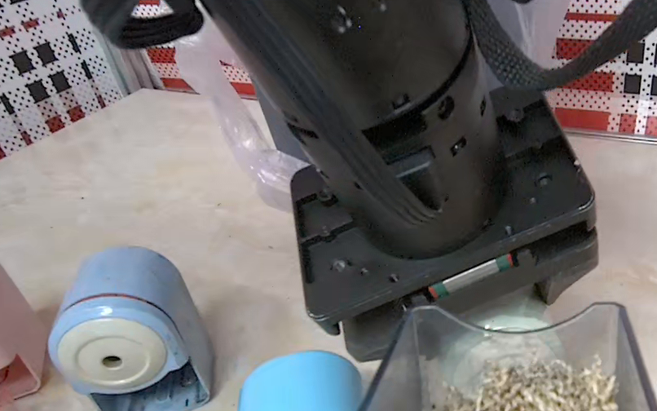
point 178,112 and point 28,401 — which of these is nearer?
point 28,401

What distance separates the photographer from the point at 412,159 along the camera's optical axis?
0.150 meters

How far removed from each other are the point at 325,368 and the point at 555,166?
5.56 inches

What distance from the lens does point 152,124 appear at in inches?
31.20

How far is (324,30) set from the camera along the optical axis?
0.123m

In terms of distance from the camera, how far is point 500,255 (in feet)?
0.577

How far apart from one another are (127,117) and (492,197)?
720 millimetres

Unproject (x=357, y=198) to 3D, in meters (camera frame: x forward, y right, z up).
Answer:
(0.165, 0.010, 0.002)

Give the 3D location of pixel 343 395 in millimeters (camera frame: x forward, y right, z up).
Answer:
(250, 8, -80)

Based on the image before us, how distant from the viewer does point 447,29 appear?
0.437 feet

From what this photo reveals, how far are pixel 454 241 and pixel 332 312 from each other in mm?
46

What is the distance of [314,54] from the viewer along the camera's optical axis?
5.01 inches

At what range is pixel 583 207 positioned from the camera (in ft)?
0.541

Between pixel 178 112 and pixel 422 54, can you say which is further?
pixel 178 112

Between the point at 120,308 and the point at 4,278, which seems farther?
the point at 4,278

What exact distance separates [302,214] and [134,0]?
0.102 metres

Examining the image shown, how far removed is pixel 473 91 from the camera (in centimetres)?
15.0

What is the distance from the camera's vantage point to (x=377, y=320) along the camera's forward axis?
0.671 feet

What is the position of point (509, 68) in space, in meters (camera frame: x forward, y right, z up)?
(0.151, 0.051, 0.036)

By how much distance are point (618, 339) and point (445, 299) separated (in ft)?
0.248

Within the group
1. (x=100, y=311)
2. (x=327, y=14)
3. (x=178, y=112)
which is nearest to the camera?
(x=327, y=14)

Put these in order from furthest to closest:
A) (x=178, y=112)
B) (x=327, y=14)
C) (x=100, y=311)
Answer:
(x=178, y=112)
(x=100, y=311)
(x=327, y=14)

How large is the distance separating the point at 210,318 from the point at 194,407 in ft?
0.272
